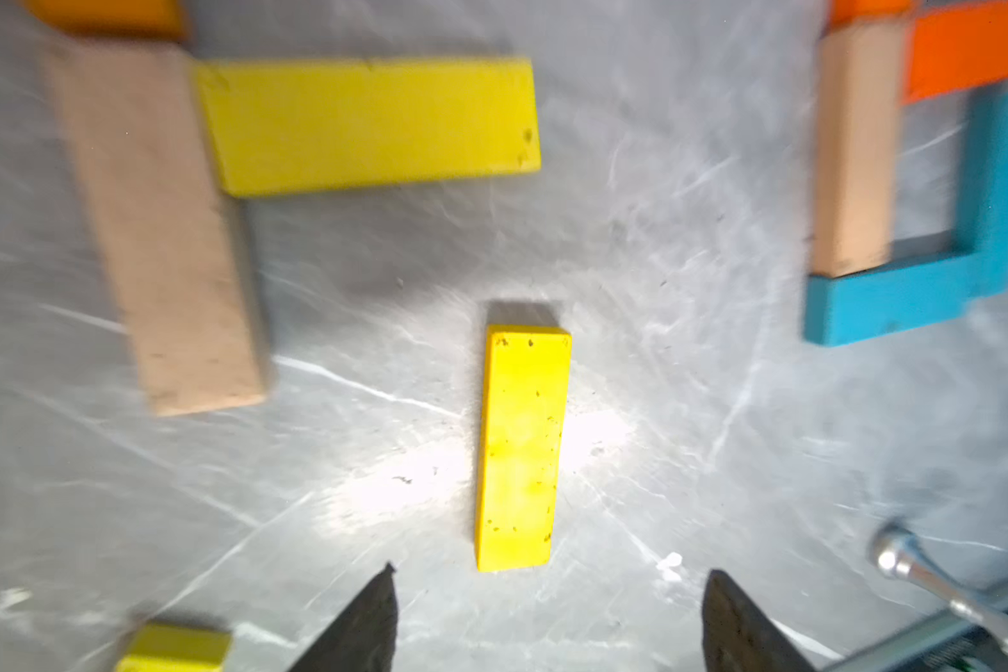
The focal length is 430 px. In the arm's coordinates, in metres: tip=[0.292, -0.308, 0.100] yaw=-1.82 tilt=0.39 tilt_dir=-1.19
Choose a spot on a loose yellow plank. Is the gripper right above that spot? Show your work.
Loose yellow plank: at (522, 446)
Where the gripper would land: (495, 454)
Offset right in the image: about 0.010 m
Offset up in the image: about 0.001 m
Image right, in the arm's axes = (cos(yaw), sin(yaw)) = (cos(-1.82), sin(-1.82)) = (-0.247, -0.969)
Image up, in the arm's axes = (-sin(yaw), cos(yaw)) = (0.969, -0.247)
Move = offset right * image right + offset up * image up = 0.010 * (-0.247, -0.969) + 0.001 * (0.969, -0.247) = (-0.002, -0.010) m
New position = tip + move = (0.292, -0.308) + (-0.002, -0.010) = (0.290, -0.318) m
Length of the move = sqrt((-0.002)^2 + (-0.010)^2) = 0.010 m
Lined up (within 0.02 m)? 0.010 < 0.02, so yes
